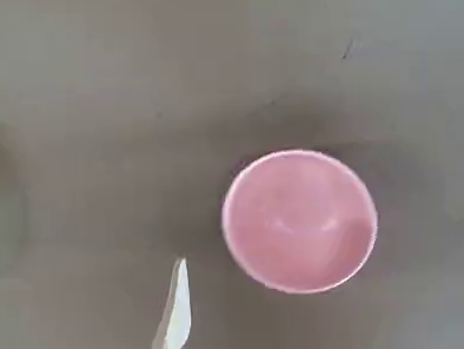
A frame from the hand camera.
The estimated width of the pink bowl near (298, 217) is 0.119m.
